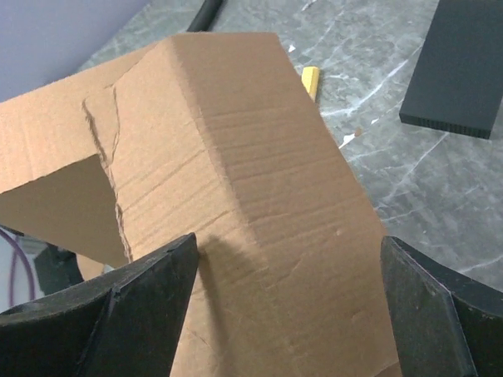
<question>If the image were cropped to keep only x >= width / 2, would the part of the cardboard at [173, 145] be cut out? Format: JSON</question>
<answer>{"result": "yes"}</answer>
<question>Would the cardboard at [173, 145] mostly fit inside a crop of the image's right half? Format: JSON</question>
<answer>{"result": "no"}</answer>
